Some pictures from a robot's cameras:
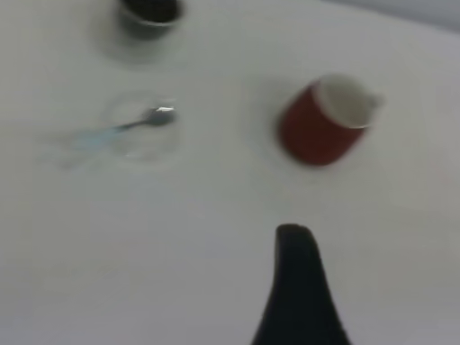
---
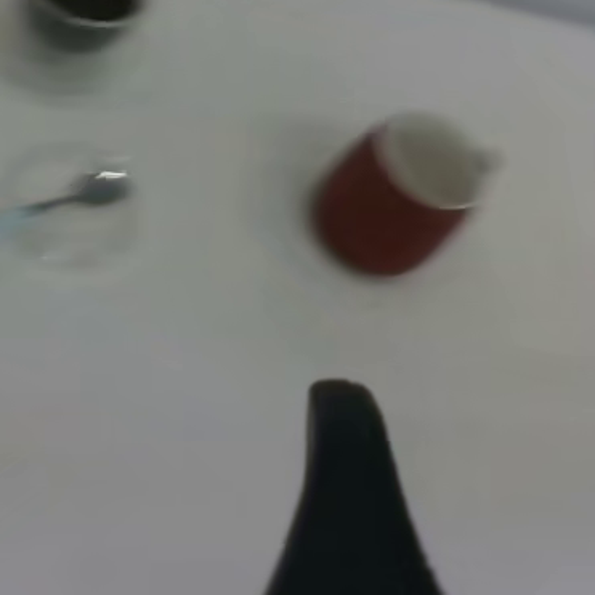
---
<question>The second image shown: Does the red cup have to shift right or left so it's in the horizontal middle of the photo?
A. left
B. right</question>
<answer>A.</answer>
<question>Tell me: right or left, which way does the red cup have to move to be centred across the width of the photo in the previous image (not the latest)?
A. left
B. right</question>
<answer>A.</answer>
